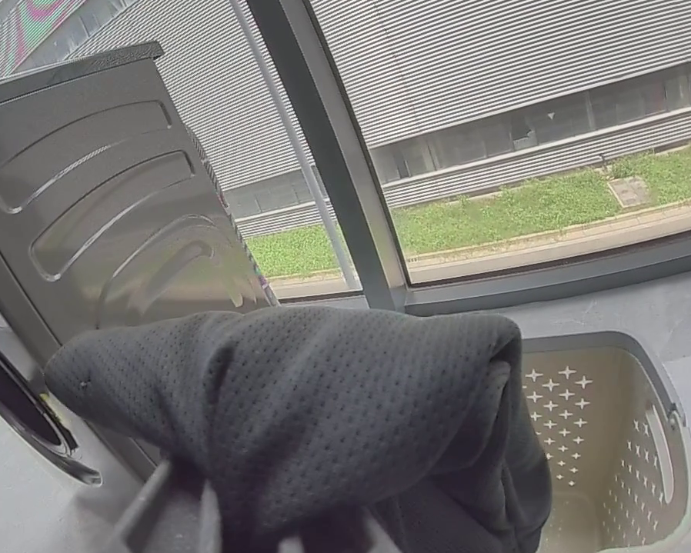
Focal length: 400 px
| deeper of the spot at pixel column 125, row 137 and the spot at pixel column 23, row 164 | the spot at pixel column 125, row 137 |
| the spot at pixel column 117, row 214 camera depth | 16.5in |
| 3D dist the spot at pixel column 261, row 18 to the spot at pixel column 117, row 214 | 20.0in |
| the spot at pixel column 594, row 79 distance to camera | 29.5in |
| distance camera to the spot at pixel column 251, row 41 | 30.5in |
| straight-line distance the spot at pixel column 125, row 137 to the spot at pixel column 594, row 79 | 36.0in |
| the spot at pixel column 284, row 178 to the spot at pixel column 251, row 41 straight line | 14.2in |
